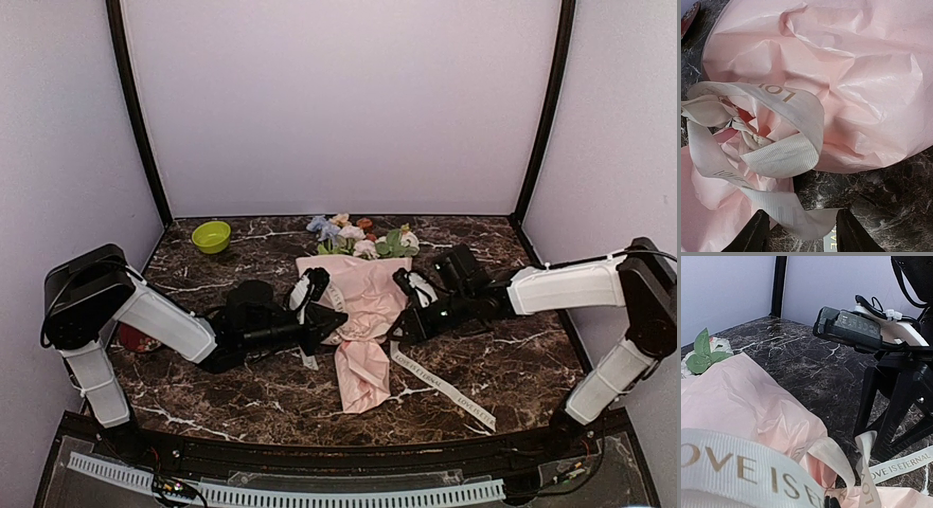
### Give the straight-line distance between the ribbon near <742, 477> and the tool tip. Report lengths in inches. No need to be exact. Return JSON.
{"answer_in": 2}

